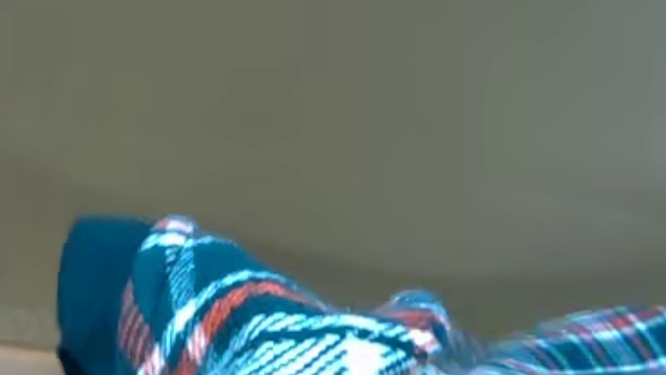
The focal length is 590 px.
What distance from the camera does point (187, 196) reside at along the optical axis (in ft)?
1.114

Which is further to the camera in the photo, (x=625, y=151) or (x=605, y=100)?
(x=625, y=151)

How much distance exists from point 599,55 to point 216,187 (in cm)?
20.8

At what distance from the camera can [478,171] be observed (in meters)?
0.333

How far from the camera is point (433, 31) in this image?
26.0 centimetres

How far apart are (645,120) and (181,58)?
0.773ft

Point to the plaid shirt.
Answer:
(594,363)

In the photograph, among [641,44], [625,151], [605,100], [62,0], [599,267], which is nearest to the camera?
[62,0]

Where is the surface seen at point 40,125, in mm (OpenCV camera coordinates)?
(-150, -32, 292)

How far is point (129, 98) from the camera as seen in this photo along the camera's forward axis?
28.1 centimetres

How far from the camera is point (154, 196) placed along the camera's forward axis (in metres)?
0.338

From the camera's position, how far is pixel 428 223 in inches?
14.51

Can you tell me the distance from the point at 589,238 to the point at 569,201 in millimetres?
47

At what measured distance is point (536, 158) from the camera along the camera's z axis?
0.327 metres

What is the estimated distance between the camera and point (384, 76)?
0.279 meters

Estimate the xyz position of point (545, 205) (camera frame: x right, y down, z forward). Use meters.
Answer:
(0.128, 0.011, 0.361)

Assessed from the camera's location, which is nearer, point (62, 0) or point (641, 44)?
point (62, 0)

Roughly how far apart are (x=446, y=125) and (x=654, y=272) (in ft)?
0.739
